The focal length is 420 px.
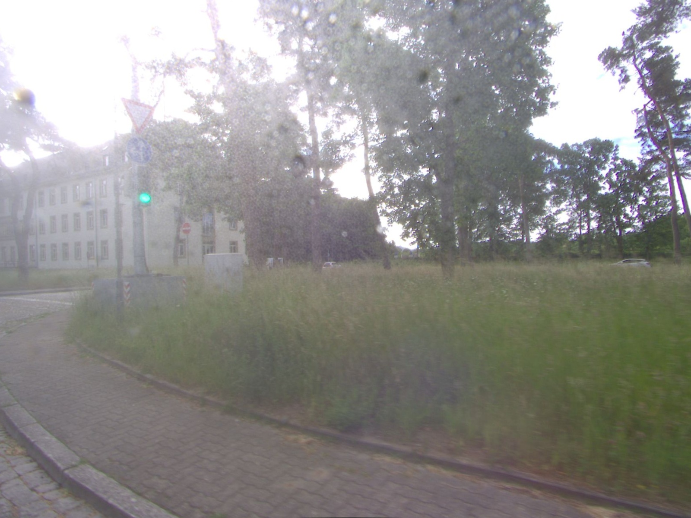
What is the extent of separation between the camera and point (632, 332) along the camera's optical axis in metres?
3.43

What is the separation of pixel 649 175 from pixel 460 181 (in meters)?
38.9

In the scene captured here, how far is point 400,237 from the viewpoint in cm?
2025

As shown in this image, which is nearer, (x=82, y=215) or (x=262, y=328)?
(x=262, y=328)

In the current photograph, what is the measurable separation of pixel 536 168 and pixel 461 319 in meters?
15.5

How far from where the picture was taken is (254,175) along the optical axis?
1612 cm

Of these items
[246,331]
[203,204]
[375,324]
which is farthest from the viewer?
[203,204]

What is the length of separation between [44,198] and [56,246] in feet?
22.9

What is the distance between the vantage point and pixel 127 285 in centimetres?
868

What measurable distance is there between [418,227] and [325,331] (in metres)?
15.5

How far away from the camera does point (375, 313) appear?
174 inches

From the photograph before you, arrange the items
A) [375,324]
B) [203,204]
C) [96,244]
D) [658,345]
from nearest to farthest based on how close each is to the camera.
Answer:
[658,345] → [375,324] → [203,204] → [96,244]

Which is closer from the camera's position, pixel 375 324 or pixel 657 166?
pixel 375 324

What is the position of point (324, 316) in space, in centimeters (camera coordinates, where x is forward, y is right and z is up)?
(500, -25, -66)

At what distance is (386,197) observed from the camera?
19106 mm

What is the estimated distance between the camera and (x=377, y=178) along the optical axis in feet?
77.1

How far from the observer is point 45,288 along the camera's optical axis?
24796 mm

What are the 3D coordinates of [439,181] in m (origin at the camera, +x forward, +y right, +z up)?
(18.65, 4.16, 3.29)

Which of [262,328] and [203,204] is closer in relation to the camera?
[262,328]

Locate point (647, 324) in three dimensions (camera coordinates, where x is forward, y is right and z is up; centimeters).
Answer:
(333, 239, -50)

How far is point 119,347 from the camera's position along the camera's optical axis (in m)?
6.38

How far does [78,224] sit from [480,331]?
6135 cm

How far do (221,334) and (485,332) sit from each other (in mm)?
3135
